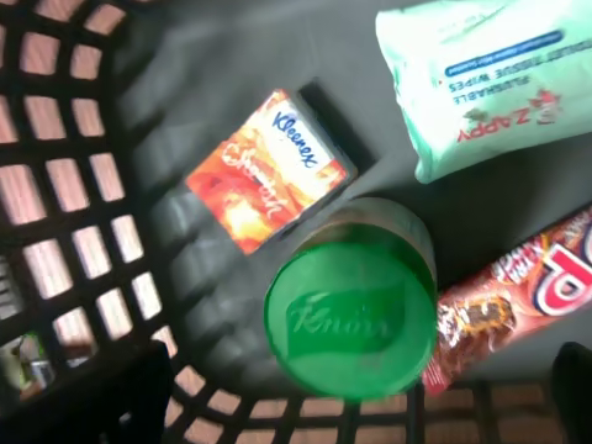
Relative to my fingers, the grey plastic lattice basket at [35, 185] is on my left.
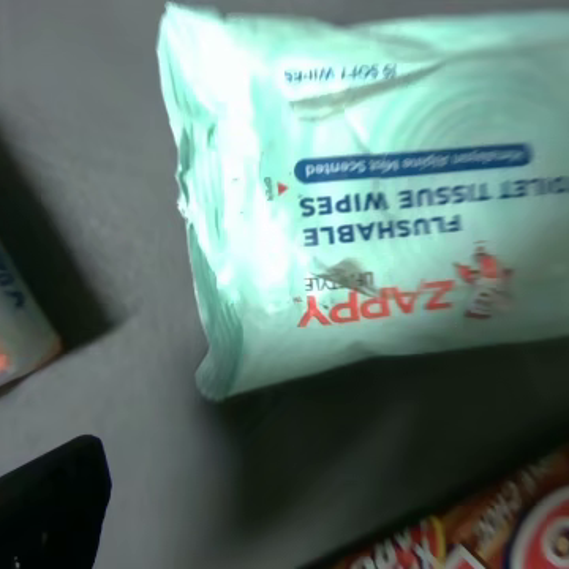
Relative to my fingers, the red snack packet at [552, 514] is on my right.
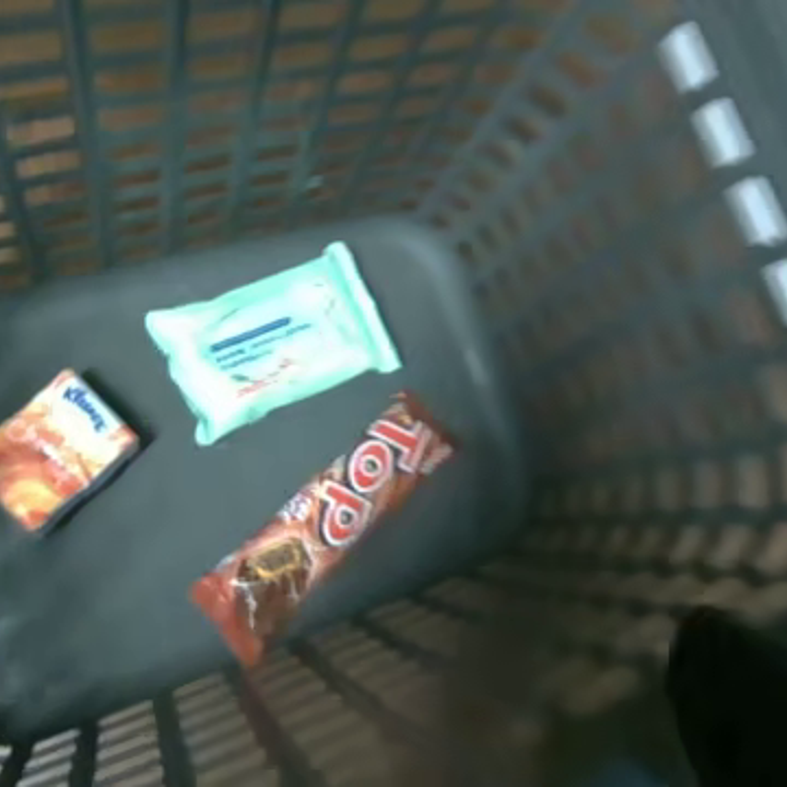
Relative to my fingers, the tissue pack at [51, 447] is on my left.
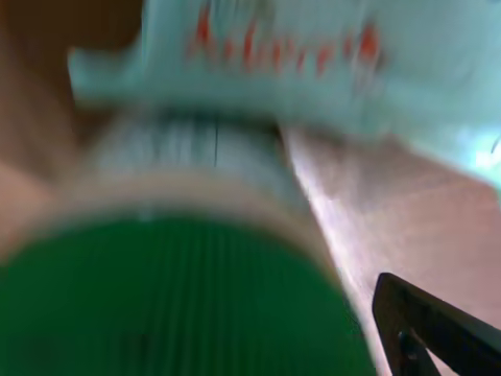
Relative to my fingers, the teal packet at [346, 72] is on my right.
